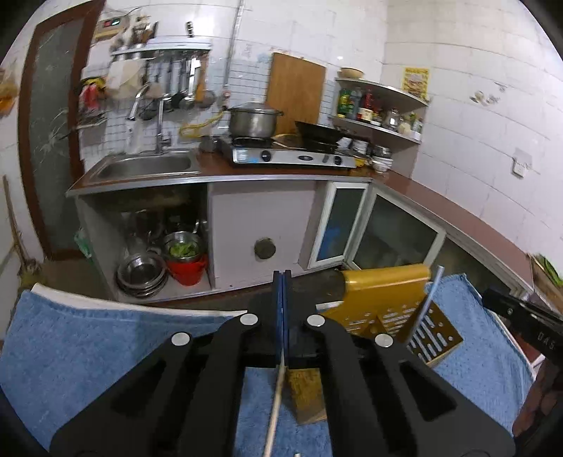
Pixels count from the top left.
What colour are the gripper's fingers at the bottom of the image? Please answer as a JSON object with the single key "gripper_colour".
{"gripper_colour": "black"}

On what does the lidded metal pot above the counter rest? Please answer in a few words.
On the stove

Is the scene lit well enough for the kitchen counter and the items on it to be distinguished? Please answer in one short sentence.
Yes, the scene is lit well enough to distinguish the counter and the items on it.

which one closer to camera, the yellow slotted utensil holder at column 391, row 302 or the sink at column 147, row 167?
The yellow slotted utensil holder.

